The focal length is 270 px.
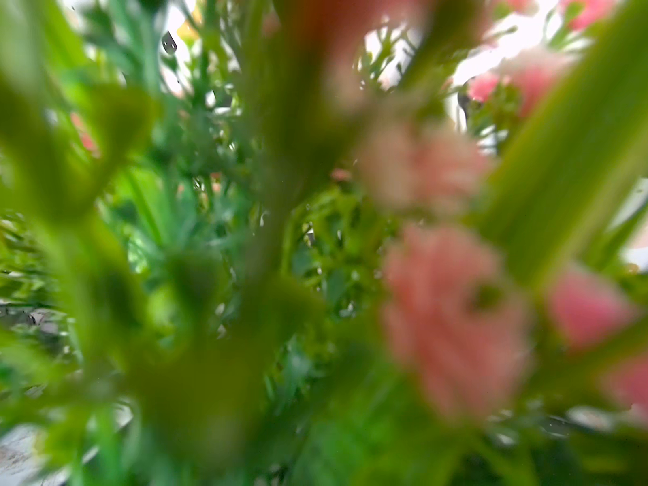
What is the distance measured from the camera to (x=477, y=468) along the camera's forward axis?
84 mm

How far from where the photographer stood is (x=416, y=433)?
71mm

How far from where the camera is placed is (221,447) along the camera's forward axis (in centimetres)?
5.1

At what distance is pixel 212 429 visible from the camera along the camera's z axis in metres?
0.050

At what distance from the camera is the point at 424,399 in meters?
0.047

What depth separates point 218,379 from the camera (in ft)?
0.160

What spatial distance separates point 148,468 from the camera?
5.1 cm

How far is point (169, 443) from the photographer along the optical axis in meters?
0.052

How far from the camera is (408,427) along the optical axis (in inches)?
1.96
